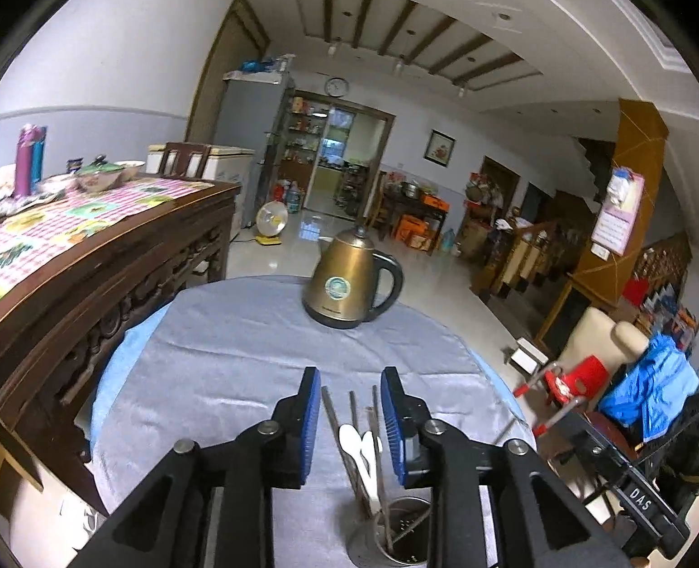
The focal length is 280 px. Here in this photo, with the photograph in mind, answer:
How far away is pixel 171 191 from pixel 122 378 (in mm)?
521

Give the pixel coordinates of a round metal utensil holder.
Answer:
(396, 539)

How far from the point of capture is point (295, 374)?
18.58 inches

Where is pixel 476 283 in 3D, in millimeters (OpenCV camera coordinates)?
(1665, -25, 3398)

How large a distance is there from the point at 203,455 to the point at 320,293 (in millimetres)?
568

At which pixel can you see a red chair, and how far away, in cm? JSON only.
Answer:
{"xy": [570, 382], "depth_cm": 131.1}

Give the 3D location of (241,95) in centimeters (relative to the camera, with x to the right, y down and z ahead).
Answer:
(-110.2, -198.9, 224.6)

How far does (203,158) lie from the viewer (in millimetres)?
1145

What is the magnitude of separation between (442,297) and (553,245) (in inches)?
73.07

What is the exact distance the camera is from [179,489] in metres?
0.05

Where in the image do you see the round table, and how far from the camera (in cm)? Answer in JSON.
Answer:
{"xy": [203, 355], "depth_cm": 43.8}

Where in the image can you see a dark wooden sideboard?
(99, 260)

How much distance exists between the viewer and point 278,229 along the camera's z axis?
2.67 m

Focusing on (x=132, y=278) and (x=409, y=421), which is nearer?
(x=409, y=421)

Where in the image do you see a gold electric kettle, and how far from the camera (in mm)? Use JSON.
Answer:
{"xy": [350, 283], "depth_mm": 613}

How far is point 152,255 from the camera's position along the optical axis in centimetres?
45.3

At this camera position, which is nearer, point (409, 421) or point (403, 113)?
point (409, 421)

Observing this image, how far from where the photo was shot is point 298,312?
2.172 feet

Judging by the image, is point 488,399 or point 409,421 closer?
point 409,421

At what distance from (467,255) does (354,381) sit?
4777 millimetres

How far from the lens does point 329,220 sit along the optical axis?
434.3cm

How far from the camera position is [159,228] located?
0.46 metres
